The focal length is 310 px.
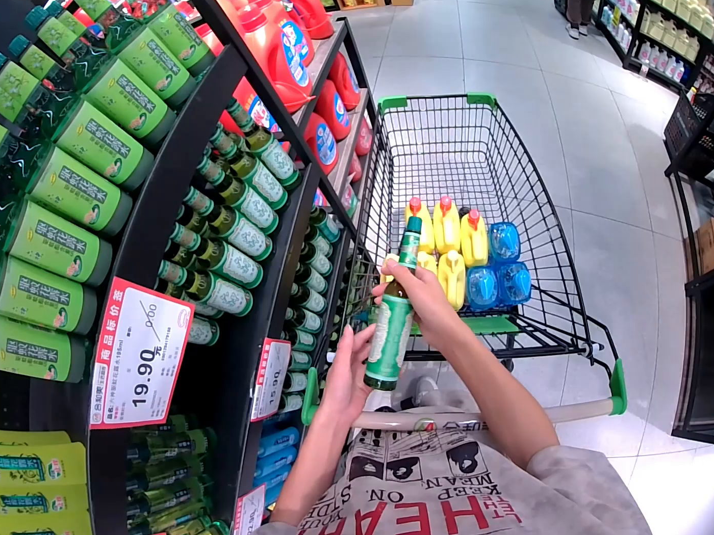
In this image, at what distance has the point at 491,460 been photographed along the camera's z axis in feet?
0.959

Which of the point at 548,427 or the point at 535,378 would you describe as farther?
the point at 535,378

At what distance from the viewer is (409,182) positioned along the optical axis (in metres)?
1.061

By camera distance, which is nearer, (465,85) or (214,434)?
(214,434)

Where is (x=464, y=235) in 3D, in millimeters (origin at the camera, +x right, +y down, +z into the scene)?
(287, -86, 802)

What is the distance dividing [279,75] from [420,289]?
63.2 cm

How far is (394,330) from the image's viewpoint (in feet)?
1.330

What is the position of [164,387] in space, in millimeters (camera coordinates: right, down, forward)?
(-198, 123, 262)

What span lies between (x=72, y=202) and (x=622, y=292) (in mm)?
1833

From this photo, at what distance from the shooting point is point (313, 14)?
790 millimetres

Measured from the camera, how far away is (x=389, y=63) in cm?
205.6

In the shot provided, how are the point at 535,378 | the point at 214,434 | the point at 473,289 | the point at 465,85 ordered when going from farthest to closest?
the point at 465,85 > the point at 535,378 > the point at 473,289 > the point at 214,434

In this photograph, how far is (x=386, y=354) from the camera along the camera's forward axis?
40.7cm

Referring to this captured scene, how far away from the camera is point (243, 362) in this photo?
1.597ft

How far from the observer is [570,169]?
1459 mm

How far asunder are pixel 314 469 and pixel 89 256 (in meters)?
0.368

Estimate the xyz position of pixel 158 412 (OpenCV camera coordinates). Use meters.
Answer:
(-0.208, 0.152, 0.256)

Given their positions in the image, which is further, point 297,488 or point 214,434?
point 214,434

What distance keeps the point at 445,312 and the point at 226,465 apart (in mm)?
451

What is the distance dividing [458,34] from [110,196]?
2995 millimetres

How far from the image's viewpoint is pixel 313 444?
365 millimetres

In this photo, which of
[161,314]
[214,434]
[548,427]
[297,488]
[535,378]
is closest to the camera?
[161,314]

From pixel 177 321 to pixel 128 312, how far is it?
6.3 cm
